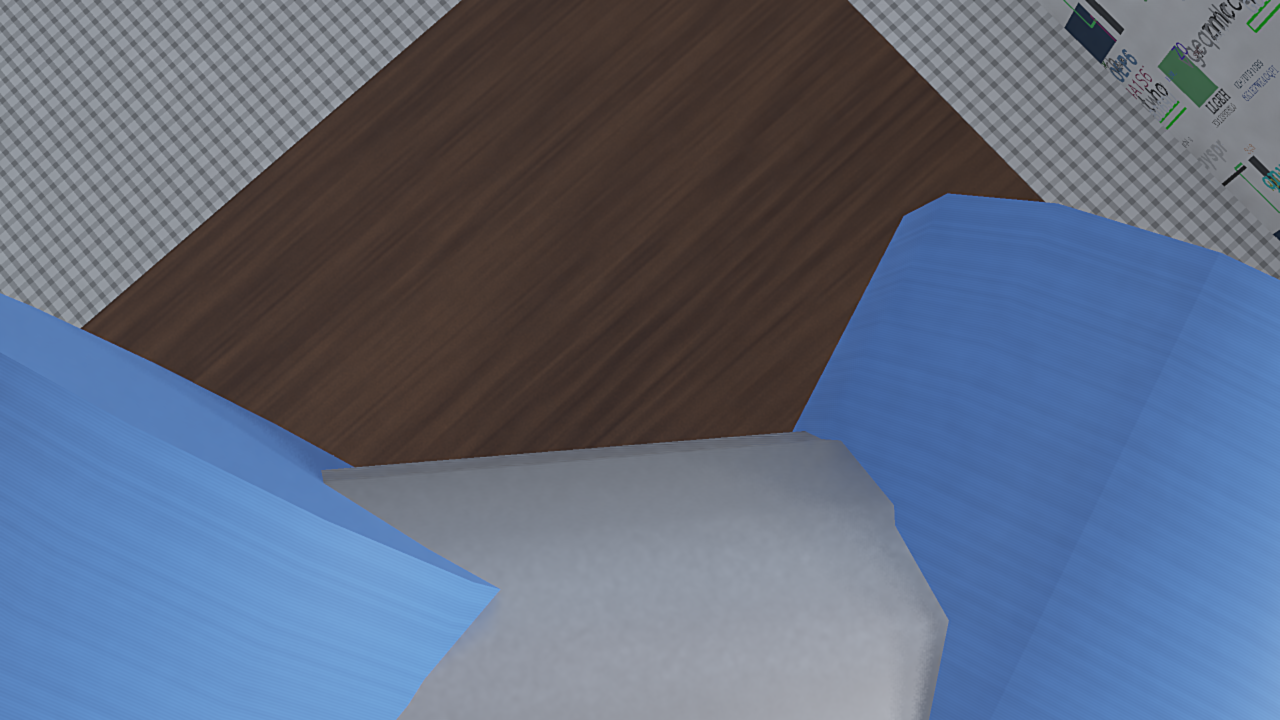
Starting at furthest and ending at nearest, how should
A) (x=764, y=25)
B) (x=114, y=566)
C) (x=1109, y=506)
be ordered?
(x=764, y=25), (x=1109, y=506), (x=114, y=566)

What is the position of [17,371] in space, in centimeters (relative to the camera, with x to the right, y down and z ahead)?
(-6.6, 0.1, 15.0)

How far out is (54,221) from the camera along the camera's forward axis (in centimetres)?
127.7

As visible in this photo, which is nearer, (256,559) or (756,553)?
(256,559)

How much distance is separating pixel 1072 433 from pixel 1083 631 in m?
0.025

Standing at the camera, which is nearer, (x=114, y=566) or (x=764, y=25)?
(x=114, y=566)

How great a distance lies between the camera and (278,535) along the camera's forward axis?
6.03 inches

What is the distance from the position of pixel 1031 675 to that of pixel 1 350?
0.128m

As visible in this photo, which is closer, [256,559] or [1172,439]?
[256,559]

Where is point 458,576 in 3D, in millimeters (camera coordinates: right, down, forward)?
(-22, 26, 168)

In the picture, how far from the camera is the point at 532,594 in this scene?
0.178m

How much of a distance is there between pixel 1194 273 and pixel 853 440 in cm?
5.2

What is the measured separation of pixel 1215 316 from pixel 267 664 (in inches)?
4.90

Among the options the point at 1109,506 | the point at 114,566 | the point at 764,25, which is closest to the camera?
the point at 114,566

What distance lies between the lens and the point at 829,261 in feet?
1.972

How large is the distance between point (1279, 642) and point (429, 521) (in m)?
0.109

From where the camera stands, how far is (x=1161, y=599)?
6.97 inches

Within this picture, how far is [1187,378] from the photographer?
0.181 metres

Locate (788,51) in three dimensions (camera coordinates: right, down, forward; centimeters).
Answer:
(6.5, -13.5, 61.6)

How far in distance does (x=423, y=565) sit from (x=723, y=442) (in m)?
0.064

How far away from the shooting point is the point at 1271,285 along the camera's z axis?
0.182 metres

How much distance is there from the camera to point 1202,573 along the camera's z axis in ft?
0.581

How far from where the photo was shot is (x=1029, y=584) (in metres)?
0.180
